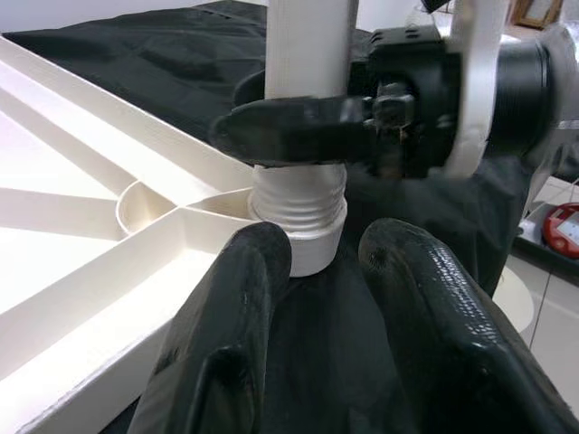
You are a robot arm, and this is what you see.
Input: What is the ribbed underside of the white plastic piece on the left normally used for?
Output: The ribs stiffen the plastic so that it can bear weight without bending.
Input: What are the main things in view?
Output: Black gripper fingers, another black gripper, a white tube, a ribbed white plastic piece, black sheeting and a red round object.
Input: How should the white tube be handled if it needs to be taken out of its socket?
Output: Hold the white plastic piece steady and try turning the tube gently, as its end looks threaded.
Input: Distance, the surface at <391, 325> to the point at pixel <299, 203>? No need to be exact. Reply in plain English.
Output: They're about 11 cm apart.
